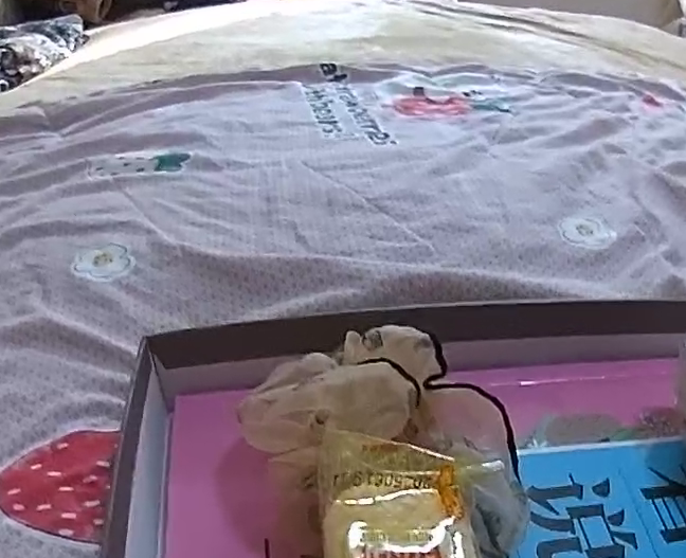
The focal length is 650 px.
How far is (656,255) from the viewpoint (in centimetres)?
35.0

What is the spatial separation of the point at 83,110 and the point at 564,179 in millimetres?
452

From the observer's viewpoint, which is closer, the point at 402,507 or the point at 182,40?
the point at 402,507

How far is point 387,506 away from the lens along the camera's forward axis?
15.5cm

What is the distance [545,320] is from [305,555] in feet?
0.484

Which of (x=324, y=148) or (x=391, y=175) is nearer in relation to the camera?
(x=391, y=175)

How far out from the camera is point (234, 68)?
0.793 meters

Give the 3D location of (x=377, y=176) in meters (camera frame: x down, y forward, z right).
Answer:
(-0.067, 0.422, 0.022)

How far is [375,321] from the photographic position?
0.262 m

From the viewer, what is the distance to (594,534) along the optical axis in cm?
20.1

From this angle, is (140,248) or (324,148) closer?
(140,248)

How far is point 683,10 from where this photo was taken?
2363 mm

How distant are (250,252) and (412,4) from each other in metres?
1.133

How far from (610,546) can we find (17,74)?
103.3 centimetres

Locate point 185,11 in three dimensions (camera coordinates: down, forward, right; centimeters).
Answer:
(-62.6, 137.2, -34.0)

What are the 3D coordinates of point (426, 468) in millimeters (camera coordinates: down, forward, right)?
(49, 165, 22)

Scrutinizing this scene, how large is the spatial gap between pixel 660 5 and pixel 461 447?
2.962 metres

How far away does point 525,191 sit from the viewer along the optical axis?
0.411m

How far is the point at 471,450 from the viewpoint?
0.649 ft

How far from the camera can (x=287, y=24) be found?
1.107 m

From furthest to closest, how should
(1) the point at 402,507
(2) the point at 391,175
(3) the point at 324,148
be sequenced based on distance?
(3) the point at 324,148 > (2) the point at 391,175 > (1) the point at 402,507

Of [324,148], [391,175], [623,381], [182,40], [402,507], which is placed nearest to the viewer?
[402,507]

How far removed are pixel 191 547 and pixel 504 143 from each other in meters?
0.398
